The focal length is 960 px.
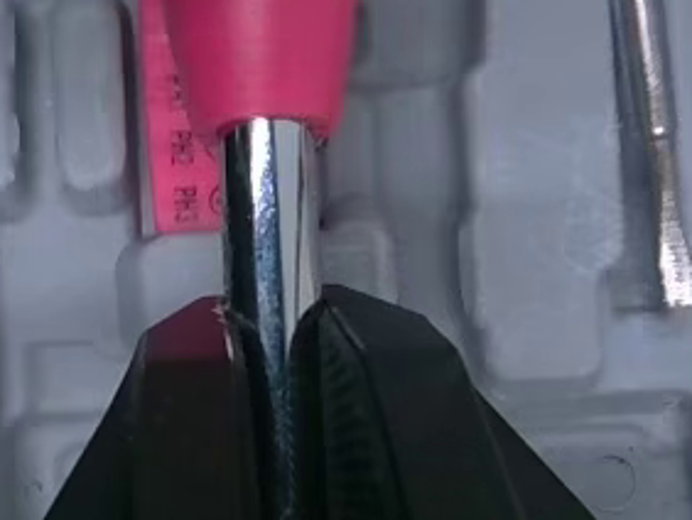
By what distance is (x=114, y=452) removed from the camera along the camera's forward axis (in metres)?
0.073

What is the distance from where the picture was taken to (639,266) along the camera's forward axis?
146mm

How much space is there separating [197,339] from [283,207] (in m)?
0.019

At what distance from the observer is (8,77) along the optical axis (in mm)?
132

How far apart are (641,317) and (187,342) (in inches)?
3.37

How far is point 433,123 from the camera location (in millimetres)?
146

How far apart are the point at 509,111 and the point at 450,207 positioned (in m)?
0.016

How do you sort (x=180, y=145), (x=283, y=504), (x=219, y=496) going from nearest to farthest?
(x=219, y=496) < (x=283, y=504) < (x=180, y=145)

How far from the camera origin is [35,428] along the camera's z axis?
142 mm

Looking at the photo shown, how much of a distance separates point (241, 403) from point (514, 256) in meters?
0.079

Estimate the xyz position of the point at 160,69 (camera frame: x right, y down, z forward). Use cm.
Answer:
(-2.6, -2.7, 13.4)

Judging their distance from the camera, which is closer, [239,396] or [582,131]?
[239,396]

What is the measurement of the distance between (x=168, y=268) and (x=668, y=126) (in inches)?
2.86

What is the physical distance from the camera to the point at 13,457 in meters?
0.141

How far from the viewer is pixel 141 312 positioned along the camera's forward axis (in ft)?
0.455

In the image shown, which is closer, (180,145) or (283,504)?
(283,504)

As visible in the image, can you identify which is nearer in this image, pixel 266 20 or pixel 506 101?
pixel 266 20

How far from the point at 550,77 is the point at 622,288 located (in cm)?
3.2

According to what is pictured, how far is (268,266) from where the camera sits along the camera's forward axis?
0.095 metres

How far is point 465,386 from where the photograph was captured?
0.077 m

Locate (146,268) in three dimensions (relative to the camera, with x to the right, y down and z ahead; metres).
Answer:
(-0.029, 0.001, 0.138)

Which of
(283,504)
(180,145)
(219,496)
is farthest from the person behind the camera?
(180,145)

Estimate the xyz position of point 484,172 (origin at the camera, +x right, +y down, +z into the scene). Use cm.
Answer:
(1.9, -1.3, 14.4)
